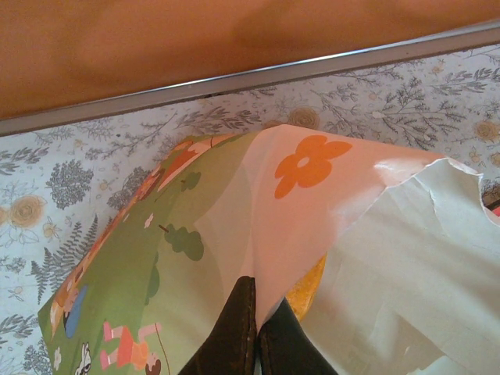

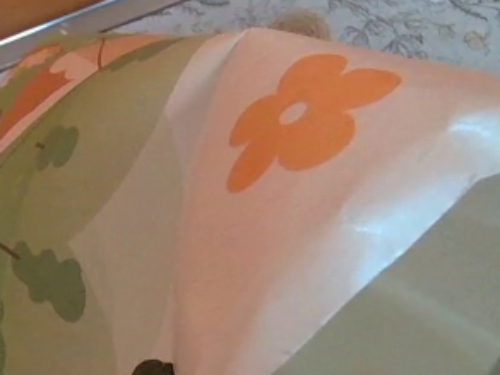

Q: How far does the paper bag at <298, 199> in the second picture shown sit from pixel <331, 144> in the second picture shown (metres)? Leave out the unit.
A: 0.010
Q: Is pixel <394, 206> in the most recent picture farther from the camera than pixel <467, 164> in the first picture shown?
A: No
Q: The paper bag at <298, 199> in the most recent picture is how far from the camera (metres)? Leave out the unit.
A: 0.090
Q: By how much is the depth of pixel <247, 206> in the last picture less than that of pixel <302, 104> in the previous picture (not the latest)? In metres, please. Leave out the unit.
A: 0.298
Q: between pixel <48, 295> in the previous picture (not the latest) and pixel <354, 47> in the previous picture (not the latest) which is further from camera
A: pixel <354, 47> in the previous picture (not the latest)
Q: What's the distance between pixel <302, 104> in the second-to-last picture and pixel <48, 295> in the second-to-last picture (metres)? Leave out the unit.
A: 0.371
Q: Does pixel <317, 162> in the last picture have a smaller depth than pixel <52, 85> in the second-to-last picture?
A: Yes
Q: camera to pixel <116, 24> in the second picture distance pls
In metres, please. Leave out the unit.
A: 0.453
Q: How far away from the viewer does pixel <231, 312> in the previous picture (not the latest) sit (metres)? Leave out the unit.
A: 0.069
